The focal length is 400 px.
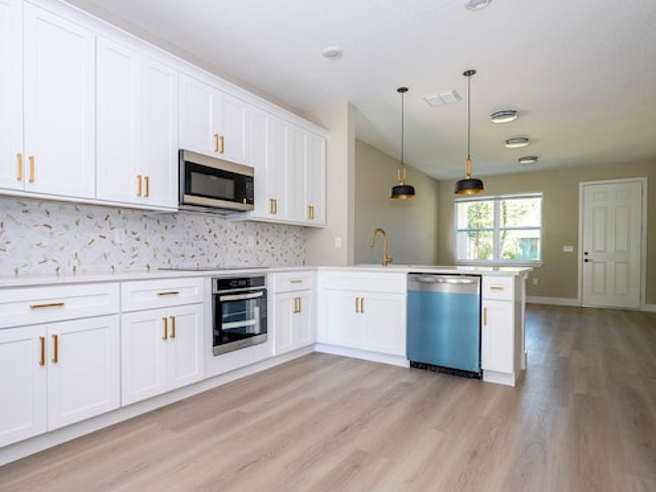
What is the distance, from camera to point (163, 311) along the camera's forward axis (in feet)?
8.27

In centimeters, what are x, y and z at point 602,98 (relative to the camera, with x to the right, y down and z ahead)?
(284, -153, 437)

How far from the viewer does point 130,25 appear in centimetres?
289

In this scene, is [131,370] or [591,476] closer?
[591,476]

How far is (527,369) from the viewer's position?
142 inches

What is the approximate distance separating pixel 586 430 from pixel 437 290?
4.63 feet

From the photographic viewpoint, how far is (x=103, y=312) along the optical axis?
220 cm

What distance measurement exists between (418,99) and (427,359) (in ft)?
8.72

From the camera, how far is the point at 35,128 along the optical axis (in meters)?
2.12

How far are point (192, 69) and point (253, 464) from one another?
2.69m

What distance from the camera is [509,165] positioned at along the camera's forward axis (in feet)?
25.4

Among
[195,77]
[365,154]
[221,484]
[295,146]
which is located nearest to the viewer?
[221,484]

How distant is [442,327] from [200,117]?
2593 mm

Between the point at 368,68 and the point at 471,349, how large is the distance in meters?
2.55

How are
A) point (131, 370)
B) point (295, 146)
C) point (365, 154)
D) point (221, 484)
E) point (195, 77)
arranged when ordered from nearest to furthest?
1. point (221, 484)
2. point (131, 370)
3. point (195, 77)
4. point (295, 146)
5. point (365, 154)

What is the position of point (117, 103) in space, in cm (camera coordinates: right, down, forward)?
(-135, -90, 253)

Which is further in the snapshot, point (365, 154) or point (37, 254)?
point (365, 154)

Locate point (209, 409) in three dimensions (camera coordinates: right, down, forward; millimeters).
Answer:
(-770, 1061, 2538)

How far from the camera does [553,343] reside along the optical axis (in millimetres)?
4658

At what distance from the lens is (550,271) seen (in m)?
8.12

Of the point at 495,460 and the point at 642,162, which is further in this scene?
the point at 642,162

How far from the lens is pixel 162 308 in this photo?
2515mm

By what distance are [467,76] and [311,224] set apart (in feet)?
6.65
